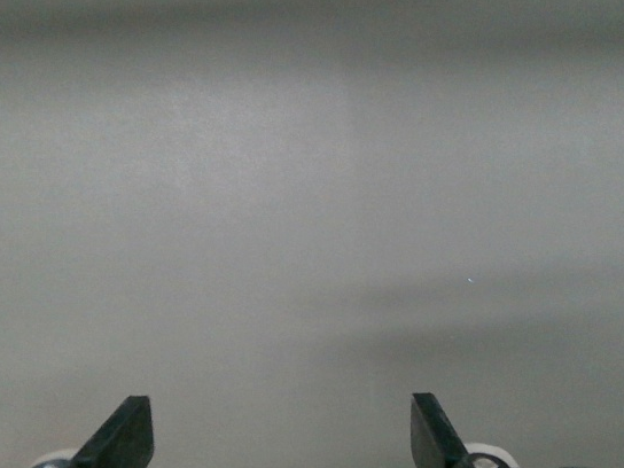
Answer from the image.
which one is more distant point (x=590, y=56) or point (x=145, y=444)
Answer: Point (x=590, y=56).
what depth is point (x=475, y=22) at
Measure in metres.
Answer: Around 0.539m.
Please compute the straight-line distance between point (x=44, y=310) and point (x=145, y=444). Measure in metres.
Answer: Around 0.517m.
